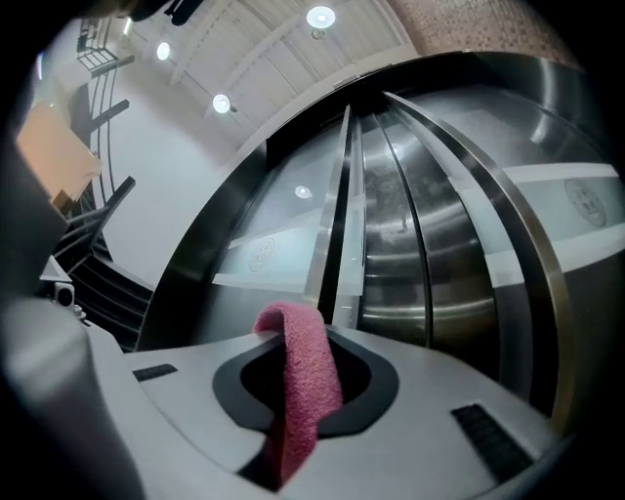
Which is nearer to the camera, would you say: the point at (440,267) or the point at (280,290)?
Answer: point at (440,267)
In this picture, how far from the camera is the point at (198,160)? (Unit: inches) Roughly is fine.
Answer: 124
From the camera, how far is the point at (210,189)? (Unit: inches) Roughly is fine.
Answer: 132
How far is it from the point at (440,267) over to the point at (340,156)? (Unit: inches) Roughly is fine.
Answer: 12
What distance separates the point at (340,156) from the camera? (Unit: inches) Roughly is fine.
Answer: 12
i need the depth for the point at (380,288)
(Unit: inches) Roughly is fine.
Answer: 8
